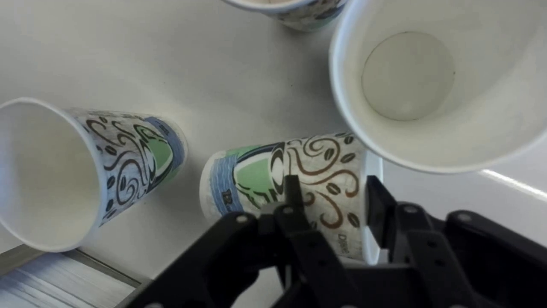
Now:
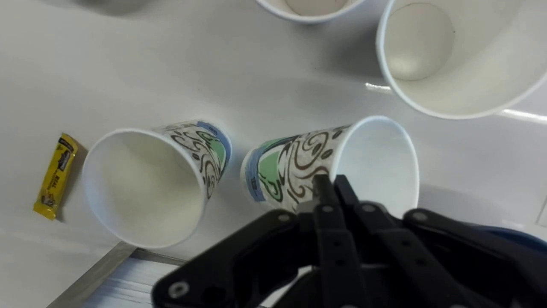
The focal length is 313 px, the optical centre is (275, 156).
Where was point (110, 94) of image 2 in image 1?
[74, 70]
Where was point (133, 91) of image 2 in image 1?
[97, 71]
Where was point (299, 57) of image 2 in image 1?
[276, 68]
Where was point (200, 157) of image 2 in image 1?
[118, 153]
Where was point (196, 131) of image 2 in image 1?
[135, 125]
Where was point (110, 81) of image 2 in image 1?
[76, 56]
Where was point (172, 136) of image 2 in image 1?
[89, 120]
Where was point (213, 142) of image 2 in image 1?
[155, 141]
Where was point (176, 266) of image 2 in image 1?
[101, 273]
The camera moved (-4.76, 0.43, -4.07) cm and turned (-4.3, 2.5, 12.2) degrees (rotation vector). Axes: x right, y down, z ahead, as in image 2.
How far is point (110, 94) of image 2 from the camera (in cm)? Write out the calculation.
Same point in image 1: (74, 70)
Lens distortion: small
With the camera's turn undone = (74, 70) rotated by (4.3, -2.5, -12.2) degrees = (33, 90)
Disparity in x = 33 - 110 = -77 px
Pixels from centre = 33 - 275 = -242 px
Depth = (focal length * move right - pixels from centre * move ahead) / disparity = (313 * (-4.76) - (-242) * (-4.07)) / (-77) = (-1489.88 - 984.94) / (-77) = -2474.82 / (-77) = 32.1 cm
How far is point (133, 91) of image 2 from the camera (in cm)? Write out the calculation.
Same point in image 1: (97, 71)
Lens distortion: small
With the camera's turn undone = (97, 71) rotated by (4.3, -2.5, -12.2) degrees = (58, 86)
Disparity in x = 58 - 133 = -75 px
Pixels from centre = 58 - 275 = -217 px
Depth = (focal length * move right - pixels from centre * move ahead) / disparity = (313 * (-4.76) - (-217) * (-4.07)) / (-75) = (-1489.88 - 883.19) / (-75) = -2373.07 / (-75) = 31.6 cm
